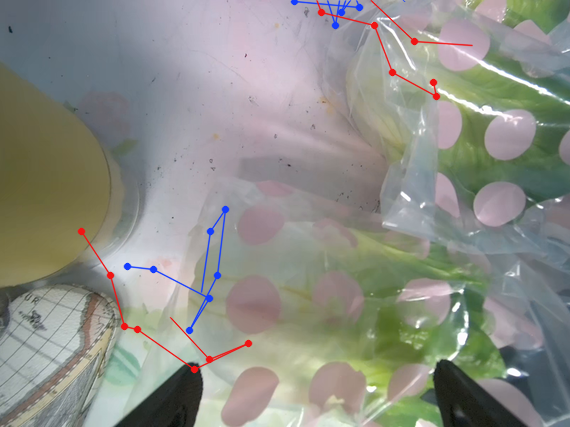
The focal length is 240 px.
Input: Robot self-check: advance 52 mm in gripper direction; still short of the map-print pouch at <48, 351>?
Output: No
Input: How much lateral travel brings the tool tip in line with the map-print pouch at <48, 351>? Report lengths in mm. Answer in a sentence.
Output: That's 171 mm left.
